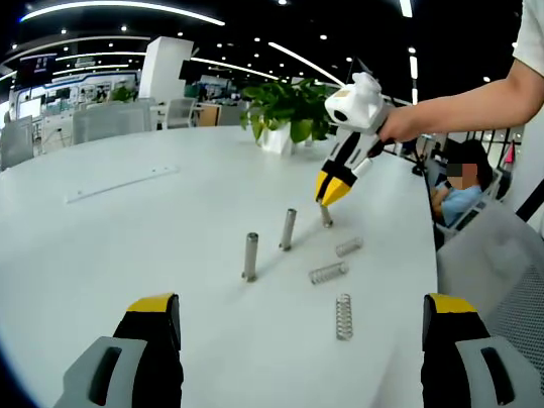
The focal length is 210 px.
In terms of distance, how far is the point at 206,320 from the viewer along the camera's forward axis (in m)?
0.171

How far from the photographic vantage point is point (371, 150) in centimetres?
28.0

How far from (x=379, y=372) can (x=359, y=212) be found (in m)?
0.343

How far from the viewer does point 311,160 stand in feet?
2.541

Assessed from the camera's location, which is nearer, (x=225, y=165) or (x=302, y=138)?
(x=225, y=165)

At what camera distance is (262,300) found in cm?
20.4

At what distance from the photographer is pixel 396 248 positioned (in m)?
0.321

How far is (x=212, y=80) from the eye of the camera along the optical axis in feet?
18.618

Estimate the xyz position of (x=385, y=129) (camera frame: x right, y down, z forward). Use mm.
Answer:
(163, -110, 268)

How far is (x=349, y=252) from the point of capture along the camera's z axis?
29.8cm

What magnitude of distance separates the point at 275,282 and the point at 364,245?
0.563ft

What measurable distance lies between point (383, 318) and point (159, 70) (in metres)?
6.228

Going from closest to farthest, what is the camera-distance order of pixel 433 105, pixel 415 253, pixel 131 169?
1. pixel 433 105
2. pixel 415 253
3. pixel 131 169

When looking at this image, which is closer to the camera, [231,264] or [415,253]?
[231,264]

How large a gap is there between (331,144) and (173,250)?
119.8 centimetres

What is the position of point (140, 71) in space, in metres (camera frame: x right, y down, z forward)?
(-3.883, -3.736, 4.381)

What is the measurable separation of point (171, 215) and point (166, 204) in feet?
0.130

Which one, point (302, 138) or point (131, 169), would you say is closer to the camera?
point (131, 169)

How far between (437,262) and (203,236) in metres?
0.408

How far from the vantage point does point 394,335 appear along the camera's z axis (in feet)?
0.547

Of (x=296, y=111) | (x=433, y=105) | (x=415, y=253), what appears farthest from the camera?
(x=296, y=111)

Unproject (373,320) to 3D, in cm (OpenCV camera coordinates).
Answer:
(10.7, 12.7, 18.8)

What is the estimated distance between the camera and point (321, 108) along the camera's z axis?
0.666 meters
